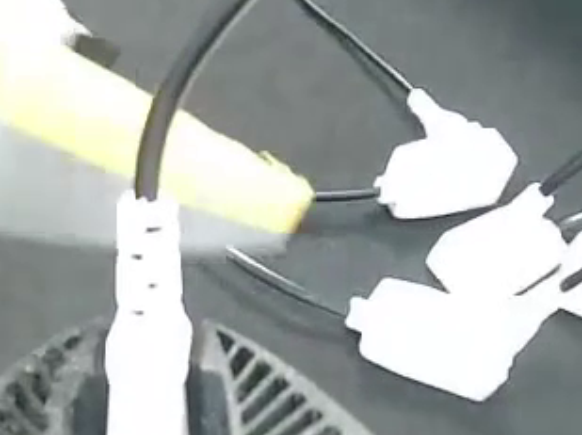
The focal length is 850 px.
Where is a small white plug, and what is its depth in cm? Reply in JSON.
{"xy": [458, 168], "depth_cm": 34.7}
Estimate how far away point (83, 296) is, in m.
0.312
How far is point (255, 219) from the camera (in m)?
0.151
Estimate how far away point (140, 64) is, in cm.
38.7
